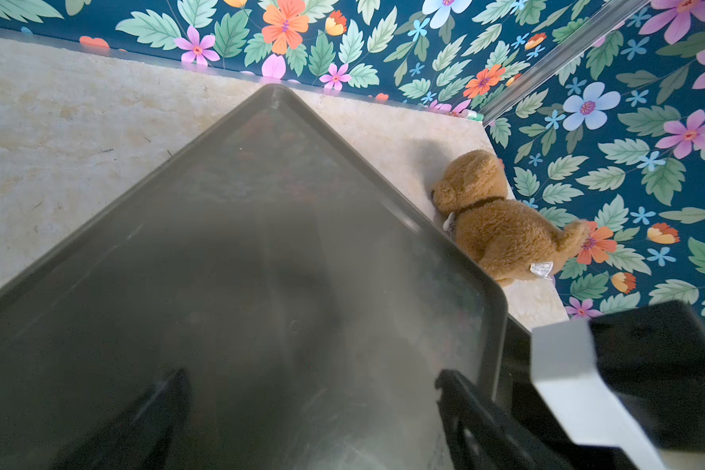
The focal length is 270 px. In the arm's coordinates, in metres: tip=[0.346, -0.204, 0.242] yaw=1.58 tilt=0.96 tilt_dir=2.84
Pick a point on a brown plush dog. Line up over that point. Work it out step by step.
Brown plush dog: pixel (508, 238)
Spot straight below the gripper: (297, 380)
Gap right in the picture ≈ 0.366 m
Gap up in the picture ≈ 0.167 m
Picture right, in the arm's axes = (cos(yaw), sin(yaw)) = (cos(1.58), sin(1.58)) = (-0.009, 1.000)
Picture up, in the arm's axes = (-sin(yaw), cos(yaw)) = (-1.000, -0.009)
Move = gap right * picture right + gap up * picture up = 0.366 * (-0.009, 1.000) + 0.167 * (-1.000, -0.009) = (-0.170, 0.364) m
New position = tip + move = (0.346, -0.204) + (-0.170, 0.364) = (0.176, 0.160) m
Distance to move = sqrt((-0.170)^2 + 0.364^2) = 0.402 m
Already lined up (within 0.02 m)? 0.402 >= 0.02, so no
